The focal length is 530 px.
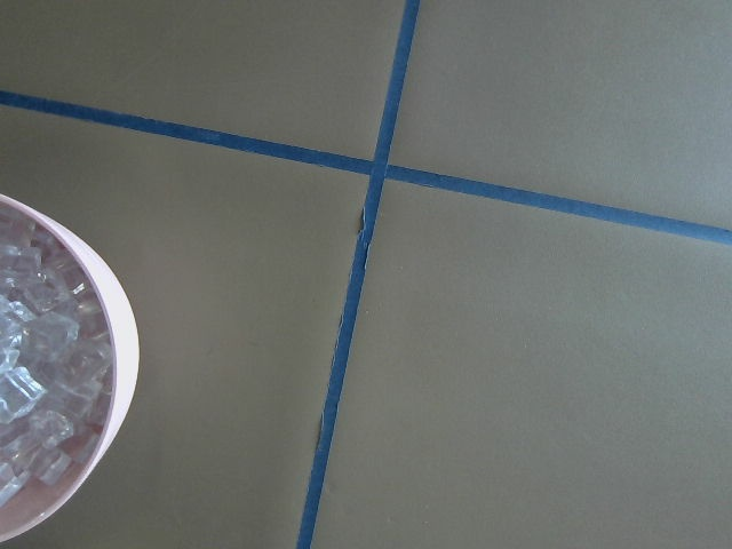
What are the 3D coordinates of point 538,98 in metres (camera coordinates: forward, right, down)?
(0.375, 0.121, -0.123)

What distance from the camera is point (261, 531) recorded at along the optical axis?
38.2cm

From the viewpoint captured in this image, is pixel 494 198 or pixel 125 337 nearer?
pixel 125 337

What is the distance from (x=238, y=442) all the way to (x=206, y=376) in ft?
0.172

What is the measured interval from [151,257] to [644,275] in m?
0.353

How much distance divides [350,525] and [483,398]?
0.132 metres

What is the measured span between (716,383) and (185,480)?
387 mm

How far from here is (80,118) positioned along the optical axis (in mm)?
381

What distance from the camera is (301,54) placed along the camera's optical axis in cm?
37.7

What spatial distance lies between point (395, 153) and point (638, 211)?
177 millimetres

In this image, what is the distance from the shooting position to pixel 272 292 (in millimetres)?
380

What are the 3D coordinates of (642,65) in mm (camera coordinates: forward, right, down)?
(373, 194, -147)

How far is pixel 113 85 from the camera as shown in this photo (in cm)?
38.0

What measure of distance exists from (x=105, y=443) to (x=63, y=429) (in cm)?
5.4

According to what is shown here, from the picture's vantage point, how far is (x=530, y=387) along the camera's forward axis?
1.240 ft

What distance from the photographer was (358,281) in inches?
14.93

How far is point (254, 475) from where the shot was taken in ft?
1.253

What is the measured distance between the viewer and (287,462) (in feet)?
1.252

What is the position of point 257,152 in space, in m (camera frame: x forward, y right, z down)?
(0.379, -0.078, -0.086)

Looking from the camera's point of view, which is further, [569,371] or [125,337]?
[569,371]
